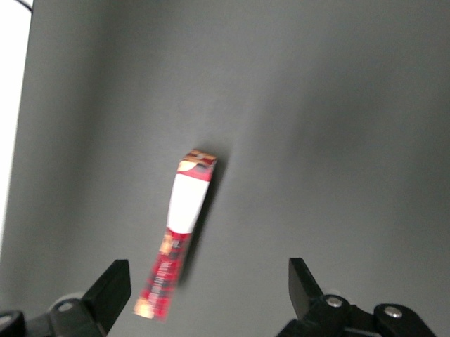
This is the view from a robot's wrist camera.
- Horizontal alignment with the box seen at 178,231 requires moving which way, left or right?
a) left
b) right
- a
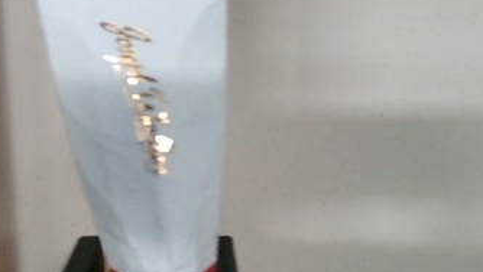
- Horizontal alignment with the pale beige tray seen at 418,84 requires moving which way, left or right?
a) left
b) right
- b
